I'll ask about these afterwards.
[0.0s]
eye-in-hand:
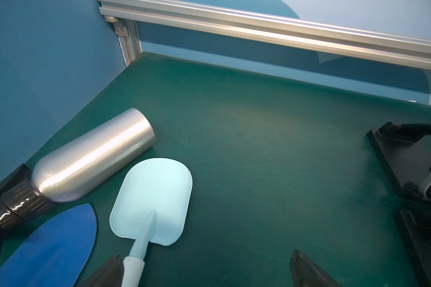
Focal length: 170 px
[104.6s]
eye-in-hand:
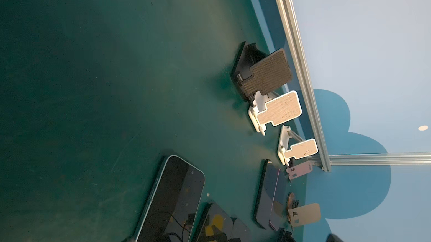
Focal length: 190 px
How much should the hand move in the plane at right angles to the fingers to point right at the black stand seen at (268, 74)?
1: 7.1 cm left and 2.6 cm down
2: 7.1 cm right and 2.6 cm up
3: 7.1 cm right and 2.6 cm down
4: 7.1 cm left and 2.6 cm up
2
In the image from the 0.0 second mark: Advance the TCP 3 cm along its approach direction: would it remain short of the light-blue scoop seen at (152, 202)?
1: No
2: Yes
2
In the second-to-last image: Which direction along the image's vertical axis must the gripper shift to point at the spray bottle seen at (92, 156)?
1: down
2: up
2
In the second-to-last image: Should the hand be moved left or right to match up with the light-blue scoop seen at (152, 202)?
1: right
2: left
2
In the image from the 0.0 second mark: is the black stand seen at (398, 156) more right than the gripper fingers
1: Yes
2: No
1
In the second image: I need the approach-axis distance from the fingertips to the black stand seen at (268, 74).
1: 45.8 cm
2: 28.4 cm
2
